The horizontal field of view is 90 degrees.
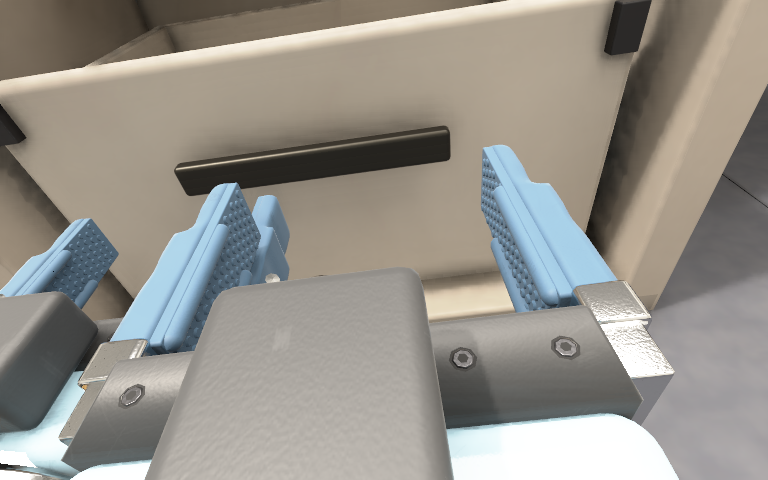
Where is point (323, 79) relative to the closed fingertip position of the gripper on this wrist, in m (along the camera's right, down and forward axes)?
(-0.060, -0.163, 0.278)

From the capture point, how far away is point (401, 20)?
0.412 m

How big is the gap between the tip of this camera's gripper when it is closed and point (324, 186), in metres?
0.380

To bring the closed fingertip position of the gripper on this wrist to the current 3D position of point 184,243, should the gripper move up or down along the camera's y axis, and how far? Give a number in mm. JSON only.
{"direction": "down", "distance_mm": 20}

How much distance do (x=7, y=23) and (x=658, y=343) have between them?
1026 mm

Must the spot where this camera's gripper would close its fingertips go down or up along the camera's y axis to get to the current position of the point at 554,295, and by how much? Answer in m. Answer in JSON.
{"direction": "down", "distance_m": 0.031}

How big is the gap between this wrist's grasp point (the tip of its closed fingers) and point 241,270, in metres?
0.056

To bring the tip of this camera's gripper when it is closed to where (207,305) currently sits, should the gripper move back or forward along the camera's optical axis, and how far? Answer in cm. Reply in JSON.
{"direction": "back", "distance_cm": 4.1}

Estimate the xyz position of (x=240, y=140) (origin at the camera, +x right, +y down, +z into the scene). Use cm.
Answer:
(-17.8, -12.3, 47.8)

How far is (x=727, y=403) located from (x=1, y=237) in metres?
0.946

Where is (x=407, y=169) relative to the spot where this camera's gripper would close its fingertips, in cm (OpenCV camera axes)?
(4.0, -7.6, 35.8)

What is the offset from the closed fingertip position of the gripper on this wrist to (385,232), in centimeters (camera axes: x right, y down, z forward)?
(1.0, 0.7, 42.7)

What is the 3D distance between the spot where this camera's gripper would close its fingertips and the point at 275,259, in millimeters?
57

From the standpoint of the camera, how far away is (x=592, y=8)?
0.401 metres

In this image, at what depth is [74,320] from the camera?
4.86 inches

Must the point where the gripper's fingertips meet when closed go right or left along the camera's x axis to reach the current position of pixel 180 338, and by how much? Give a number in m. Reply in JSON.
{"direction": "left", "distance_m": 0.043}

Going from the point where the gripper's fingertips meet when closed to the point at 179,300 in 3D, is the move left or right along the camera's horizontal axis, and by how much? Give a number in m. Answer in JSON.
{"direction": "left", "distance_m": 0.047}

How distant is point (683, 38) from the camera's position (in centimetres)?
40.4

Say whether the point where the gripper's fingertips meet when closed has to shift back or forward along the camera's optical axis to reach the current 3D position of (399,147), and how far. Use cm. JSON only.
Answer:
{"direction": "forward", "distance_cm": 27.6}

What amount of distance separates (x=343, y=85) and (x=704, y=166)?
0.420m
